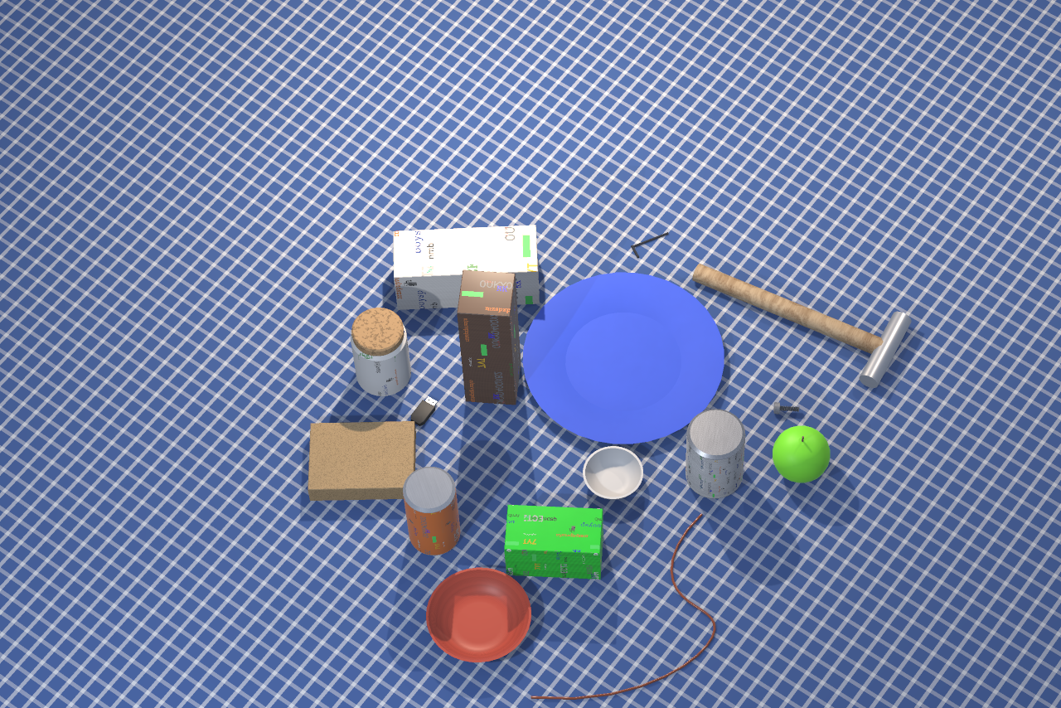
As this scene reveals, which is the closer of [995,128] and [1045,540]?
[1045,540]

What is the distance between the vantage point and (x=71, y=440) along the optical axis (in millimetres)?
3802

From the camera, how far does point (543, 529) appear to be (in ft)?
11.913

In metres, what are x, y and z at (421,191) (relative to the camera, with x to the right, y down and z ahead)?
(-0.150, -0.223, 3.993)

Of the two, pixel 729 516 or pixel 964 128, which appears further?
pixel 964 128

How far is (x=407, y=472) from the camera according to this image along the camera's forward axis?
372.6cm

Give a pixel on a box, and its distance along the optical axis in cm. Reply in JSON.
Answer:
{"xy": [455, 251], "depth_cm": 384.3}

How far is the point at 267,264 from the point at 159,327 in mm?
171

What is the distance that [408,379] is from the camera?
3.821m

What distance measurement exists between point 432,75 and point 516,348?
1.731ft

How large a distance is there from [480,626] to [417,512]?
0.168 metres

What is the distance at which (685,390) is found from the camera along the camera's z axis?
3.802 meters

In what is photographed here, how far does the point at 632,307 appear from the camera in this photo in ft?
12.717

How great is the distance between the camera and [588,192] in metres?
3.984

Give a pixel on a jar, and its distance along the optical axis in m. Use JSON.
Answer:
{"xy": [380, 351], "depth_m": 3.728}

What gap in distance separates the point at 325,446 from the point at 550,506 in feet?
1.042

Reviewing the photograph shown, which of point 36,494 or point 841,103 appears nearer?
point 36,494

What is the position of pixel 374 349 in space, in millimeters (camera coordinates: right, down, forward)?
(-201, -6, 3726)

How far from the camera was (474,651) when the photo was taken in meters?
3.617
